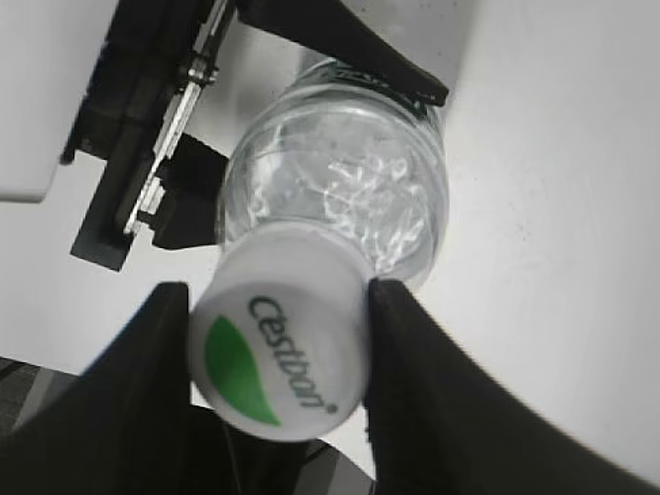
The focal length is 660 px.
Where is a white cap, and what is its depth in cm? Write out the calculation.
Location: (279, 326)
Edge pixels: (277, 440), (281, 223)
Apparent span = √((281 - 277)² + (440 - 223)²) = 217 px
Physical span ≈ 3.6 cm
Depth = focal length · physical span / apparent span = 660 · 3.6 / 217 = 10.9 cm
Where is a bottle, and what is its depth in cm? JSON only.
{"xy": [334, 197], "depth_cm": 14.6}
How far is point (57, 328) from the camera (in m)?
0.342
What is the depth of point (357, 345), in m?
0.104
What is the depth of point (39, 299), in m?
0.337
